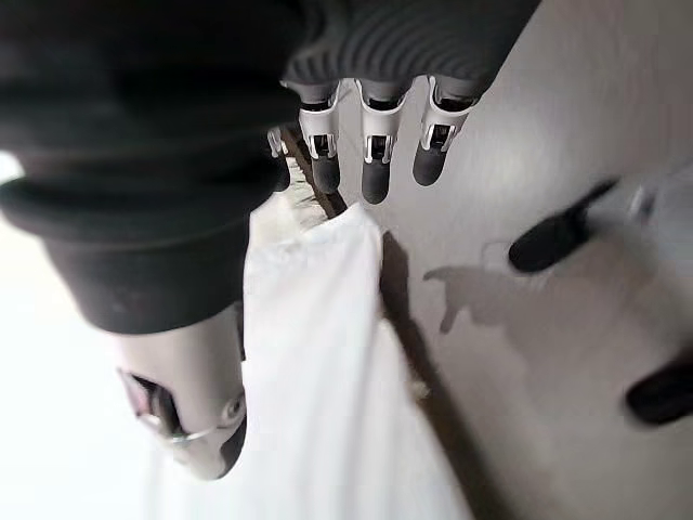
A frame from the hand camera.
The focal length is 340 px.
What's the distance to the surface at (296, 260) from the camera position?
51.6 cm from the camera.

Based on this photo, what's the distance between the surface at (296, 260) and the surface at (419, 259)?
It's about 18.9 cm.

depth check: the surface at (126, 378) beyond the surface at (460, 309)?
No

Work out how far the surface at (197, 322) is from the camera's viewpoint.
6.6 cm.

